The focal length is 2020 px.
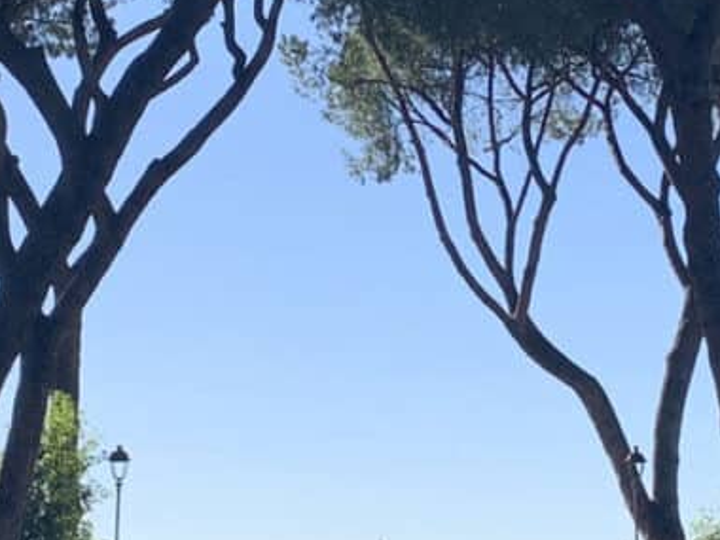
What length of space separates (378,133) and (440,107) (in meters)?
1.64

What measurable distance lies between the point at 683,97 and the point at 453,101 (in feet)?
25.1

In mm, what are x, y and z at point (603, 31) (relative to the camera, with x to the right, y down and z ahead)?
(3095, -3031, 25709)

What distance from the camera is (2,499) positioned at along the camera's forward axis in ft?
71.1

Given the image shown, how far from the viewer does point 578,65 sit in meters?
26.6

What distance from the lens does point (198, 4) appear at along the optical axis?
2010 centimetres

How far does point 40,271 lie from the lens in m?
19.2

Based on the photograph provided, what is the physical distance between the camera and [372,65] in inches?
1142

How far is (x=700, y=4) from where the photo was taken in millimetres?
22604

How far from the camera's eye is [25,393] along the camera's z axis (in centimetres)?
2187

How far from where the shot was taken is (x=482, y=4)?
24.1m

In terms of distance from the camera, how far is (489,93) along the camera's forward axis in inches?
1105

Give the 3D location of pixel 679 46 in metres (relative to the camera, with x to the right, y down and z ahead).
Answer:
(3.29, -2.31, 20.85)

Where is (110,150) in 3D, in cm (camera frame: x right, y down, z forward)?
(-242, -116, 1983)

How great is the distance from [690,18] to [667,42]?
2.04m
